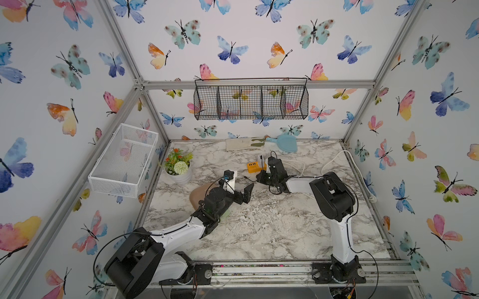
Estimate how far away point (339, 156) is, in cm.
114.5
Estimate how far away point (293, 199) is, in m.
0.971
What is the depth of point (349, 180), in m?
1.039
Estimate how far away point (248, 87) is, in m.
0.950
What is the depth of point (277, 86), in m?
0.943
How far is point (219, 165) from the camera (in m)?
1.111
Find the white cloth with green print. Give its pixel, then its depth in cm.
(234, 144), 120.4 cm
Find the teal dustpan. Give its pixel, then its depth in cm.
(287, 143), 122.0 cm
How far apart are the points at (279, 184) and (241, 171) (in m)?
0.319
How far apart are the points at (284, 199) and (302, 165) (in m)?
0.255
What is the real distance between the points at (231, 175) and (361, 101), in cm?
86.4
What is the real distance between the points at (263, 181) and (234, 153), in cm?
31.8
